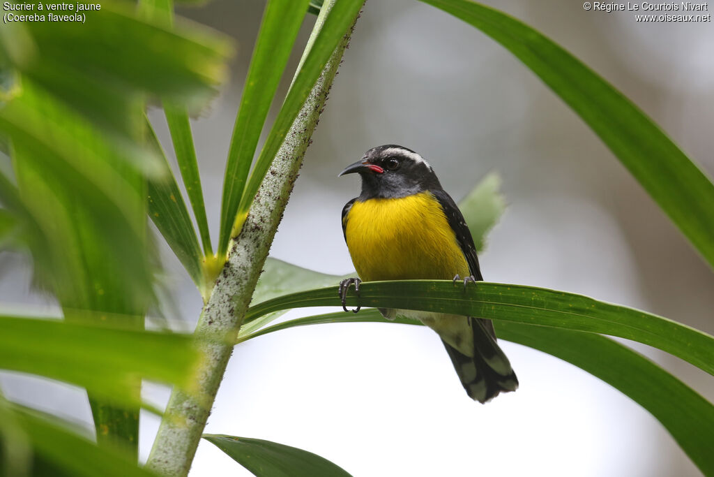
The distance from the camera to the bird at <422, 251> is 319 mm.
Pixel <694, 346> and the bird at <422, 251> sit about 126 mm from each other.
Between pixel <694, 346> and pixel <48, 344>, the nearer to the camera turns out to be pixel <48, 344>.
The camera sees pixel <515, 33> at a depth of 219 mm.
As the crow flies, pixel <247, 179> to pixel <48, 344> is 71 mm.
